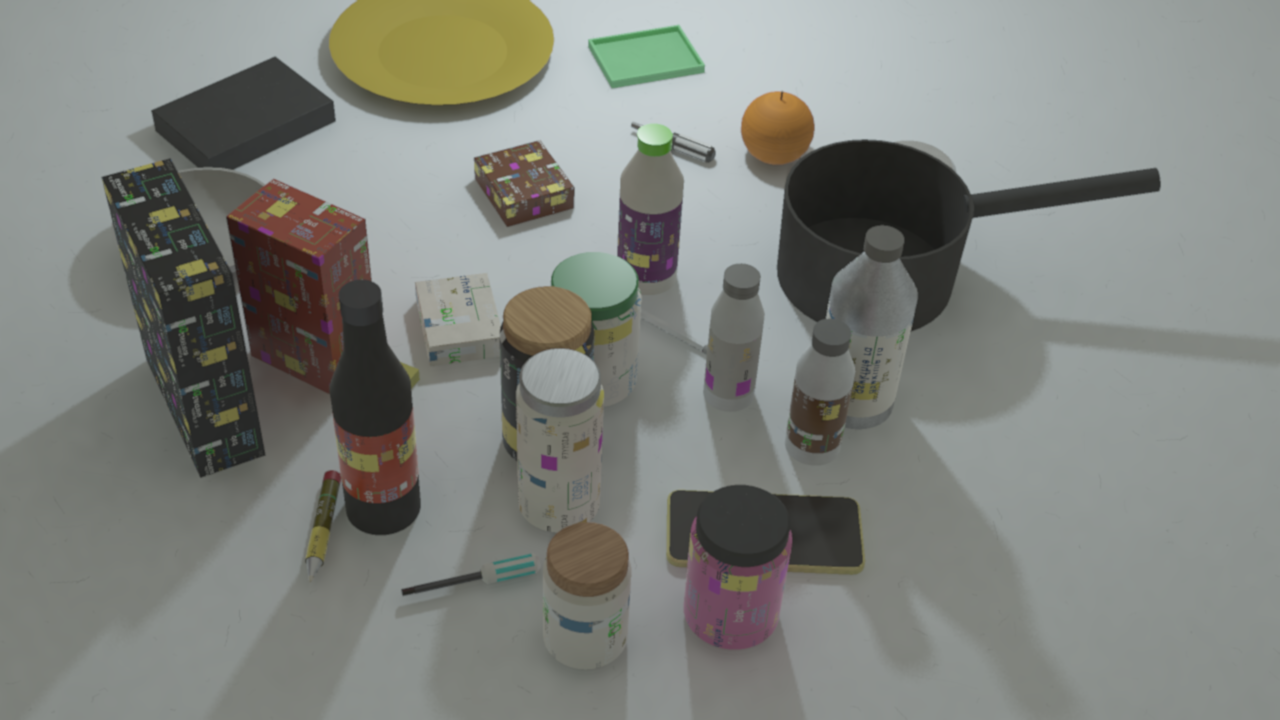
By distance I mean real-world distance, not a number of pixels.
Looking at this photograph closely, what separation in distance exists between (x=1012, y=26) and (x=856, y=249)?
1.489 ft

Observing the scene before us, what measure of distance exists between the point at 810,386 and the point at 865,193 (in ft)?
1.083

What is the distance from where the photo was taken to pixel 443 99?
165.1cm

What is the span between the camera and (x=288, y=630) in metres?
1.201

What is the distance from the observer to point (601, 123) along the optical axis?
1.661 meters

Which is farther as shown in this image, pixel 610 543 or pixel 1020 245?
pixel 1020 245

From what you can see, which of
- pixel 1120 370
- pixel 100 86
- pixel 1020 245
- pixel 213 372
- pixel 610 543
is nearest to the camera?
pixel 610 543

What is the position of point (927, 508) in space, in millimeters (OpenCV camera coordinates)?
(234, 121, 1311)

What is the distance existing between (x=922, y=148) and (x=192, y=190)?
2.327 feet

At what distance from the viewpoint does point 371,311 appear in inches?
44.17

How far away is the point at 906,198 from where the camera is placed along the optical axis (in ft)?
5.028

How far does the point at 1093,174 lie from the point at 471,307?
0.661 metres

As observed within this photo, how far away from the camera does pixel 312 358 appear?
53.23 inches

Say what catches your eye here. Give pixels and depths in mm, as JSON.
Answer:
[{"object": "bottle", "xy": [734, 340], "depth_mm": 1319}, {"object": "tray", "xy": [646, 56], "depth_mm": 1745}]

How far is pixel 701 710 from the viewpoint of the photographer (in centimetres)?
116.7

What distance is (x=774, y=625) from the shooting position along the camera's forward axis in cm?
120.6

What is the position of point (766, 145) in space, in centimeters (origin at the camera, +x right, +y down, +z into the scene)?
(12.4, -21.1, 158.4)

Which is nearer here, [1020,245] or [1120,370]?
[1120,370]
